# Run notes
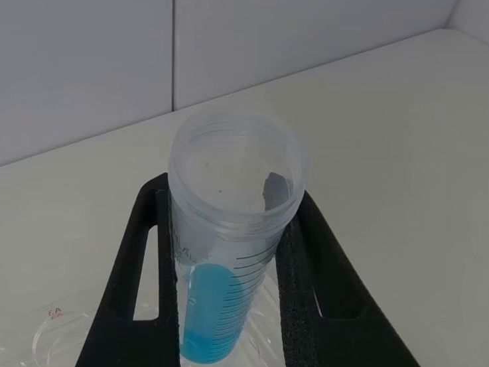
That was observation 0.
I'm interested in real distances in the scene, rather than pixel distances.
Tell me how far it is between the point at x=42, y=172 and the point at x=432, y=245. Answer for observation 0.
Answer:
Around 32.3 cm.
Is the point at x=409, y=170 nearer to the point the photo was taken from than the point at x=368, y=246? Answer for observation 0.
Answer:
No.
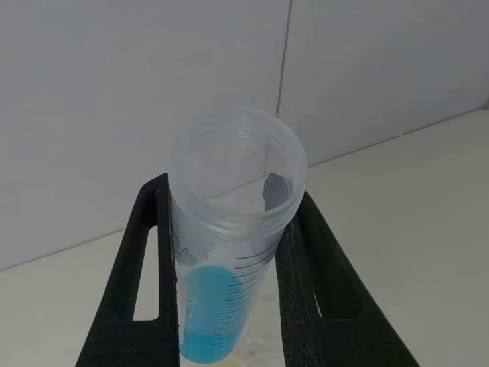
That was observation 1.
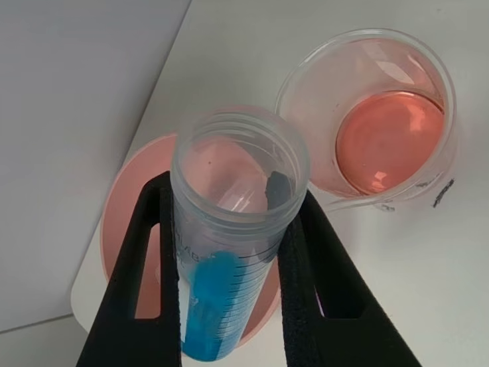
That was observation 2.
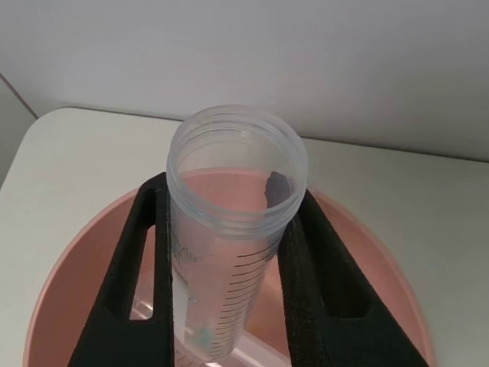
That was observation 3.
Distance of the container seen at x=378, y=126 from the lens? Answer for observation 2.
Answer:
Around 30.3 cm.
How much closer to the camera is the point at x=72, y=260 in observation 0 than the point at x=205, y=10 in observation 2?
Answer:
8.1 cm.
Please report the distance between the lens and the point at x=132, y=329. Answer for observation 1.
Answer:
Around 7.4 cm.
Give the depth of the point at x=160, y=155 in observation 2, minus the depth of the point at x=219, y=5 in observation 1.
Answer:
-8.1 cm.
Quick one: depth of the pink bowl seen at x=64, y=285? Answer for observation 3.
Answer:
Around 17.2 cm.
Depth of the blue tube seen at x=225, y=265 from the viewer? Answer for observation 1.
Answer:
Around 11.1 cm.
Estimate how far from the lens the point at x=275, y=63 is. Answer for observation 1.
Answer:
Around 46.0 cm.
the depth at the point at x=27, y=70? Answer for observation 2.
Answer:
Around 28.0 cm.
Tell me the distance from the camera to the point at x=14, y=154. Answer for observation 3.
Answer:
Around 41.1 cm.
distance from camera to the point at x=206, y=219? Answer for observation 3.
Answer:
Around 10.0 cm.
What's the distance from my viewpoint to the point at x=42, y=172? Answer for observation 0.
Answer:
Around 34.8 cm.
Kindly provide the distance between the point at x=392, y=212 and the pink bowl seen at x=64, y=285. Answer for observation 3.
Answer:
Around 18.0 cm.
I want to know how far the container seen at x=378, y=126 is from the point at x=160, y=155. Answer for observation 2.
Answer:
Around 15.1 cm.
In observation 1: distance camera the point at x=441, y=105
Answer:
Around 66.3 cm.
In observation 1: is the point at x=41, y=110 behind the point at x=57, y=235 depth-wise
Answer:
No.
